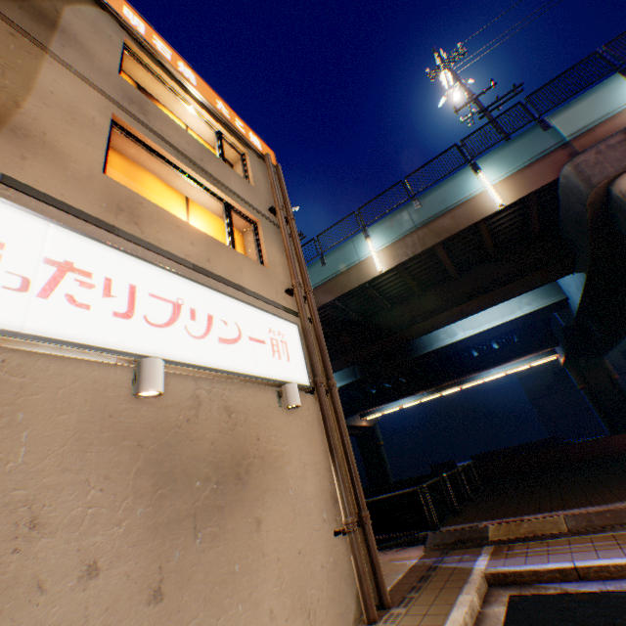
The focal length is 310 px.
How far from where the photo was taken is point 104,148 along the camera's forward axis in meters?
5.00

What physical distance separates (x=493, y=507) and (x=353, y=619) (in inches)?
290

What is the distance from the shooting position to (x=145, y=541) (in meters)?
3.15

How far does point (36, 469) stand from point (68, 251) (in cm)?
226

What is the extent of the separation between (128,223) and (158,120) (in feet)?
10.8

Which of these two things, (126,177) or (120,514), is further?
(126,177)

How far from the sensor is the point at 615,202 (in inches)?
369

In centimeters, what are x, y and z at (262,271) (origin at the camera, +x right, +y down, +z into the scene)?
(-118, -98, 735)

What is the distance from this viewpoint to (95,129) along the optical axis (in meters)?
5.02

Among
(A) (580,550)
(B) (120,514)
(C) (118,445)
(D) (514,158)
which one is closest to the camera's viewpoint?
(B) (120,514)

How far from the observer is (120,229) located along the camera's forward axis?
4.57 meters

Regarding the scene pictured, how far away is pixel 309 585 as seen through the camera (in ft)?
14.9

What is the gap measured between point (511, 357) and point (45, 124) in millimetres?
31627

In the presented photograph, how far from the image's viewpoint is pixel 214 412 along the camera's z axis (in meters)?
4.52

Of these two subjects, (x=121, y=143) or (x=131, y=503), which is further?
(x=121, y=143)

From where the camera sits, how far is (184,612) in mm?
3156

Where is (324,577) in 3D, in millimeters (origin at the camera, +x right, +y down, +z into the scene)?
(174, 4085, 4832)

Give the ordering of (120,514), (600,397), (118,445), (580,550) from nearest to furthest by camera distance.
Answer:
(120,514) < (118,445) < (580,550) < (600,397)

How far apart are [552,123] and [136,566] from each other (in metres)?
16.3

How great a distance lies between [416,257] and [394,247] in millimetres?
1094

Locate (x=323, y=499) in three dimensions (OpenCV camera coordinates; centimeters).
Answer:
(18, 333, 560)

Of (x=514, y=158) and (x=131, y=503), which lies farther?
(x=514, y=158)

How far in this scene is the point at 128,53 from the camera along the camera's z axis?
23.5 ft
